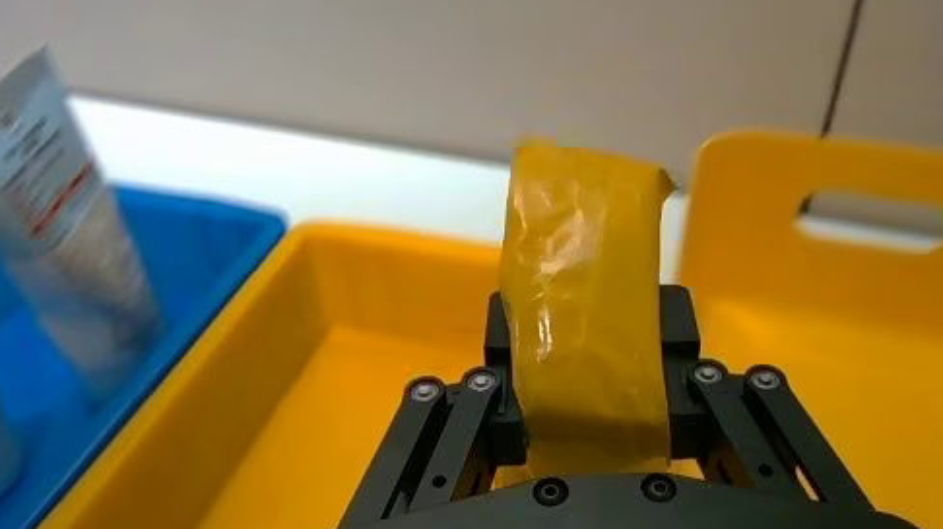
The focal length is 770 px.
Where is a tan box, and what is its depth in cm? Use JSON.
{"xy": [586, 241], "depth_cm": 15.7}
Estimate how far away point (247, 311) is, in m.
0.343
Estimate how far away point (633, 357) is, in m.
0.150
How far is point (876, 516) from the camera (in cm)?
11.2
